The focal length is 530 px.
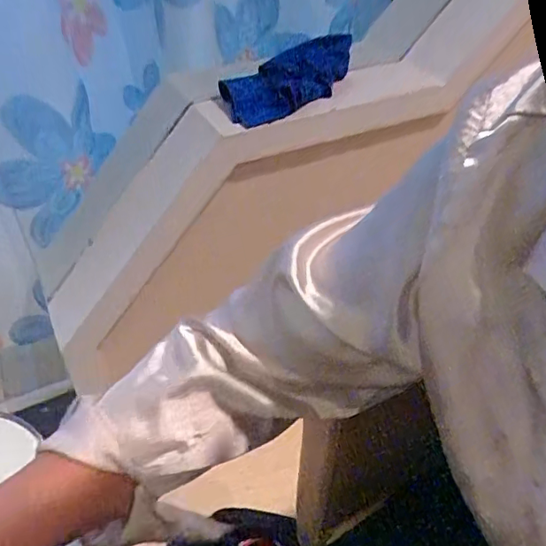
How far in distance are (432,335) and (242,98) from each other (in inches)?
22.13

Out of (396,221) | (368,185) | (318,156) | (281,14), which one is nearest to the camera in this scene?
(396,221)

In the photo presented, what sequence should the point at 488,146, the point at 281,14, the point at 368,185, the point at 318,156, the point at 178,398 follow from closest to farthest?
the point at 488,146 < the point at 178,398 < the point at 318,156 < the point at 368,185 < the point at 281,14

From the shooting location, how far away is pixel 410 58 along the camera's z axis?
2.780 feet

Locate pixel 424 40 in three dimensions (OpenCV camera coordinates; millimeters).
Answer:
(240, -370, 847)

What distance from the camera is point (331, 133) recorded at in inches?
30.27

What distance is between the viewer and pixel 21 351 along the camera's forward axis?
1124mm

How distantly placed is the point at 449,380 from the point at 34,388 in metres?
1.12

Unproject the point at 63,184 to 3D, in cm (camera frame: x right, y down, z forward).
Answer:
(-36.7, -15.5, 92.8)

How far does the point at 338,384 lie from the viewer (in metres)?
0.34

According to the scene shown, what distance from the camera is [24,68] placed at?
76.6cm

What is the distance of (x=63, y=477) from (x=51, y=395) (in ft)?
3.15

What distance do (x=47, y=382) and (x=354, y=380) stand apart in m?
1.05

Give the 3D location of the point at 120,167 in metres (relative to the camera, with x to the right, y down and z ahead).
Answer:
(-0.287, -0.199, 1.003)

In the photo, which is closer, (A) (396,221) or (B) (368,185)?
(A) (396,221)

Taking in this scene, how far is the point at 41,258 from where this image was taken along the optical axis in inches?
40.10

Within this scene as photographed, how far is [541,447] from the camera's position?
24.7cm

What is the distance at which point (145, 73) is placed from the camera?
3.718 feet

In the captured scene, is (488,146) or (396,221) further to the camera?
(396,221)

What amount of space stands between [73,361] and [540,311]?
791 millimetres

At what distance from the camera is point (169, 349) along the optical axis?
35.2cm

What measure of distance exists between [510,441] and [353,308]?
0.10 m

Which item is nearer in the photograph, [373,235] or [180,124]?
[373,235]
